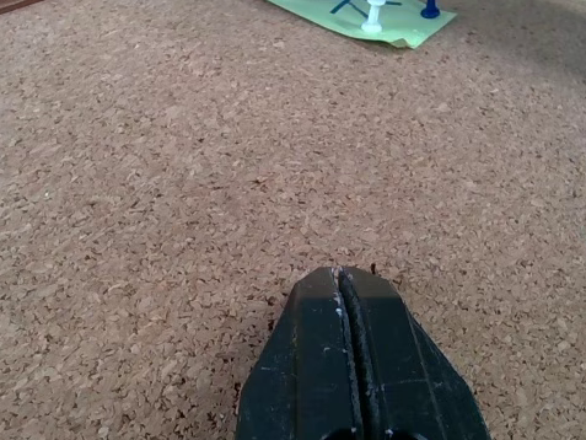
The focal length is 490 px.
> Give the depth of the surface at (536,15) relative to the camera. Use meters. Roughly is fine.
0.22
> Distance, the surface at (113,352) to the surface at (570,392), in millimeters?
93
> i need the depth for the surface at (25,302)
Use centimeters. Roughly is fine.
10
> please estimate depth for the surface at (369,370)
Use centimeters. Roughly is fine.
6
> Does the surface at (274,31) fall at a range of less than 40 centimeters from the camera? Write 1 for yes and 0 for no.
1
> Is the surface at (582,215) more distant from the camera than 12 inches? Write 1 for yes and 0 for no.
0
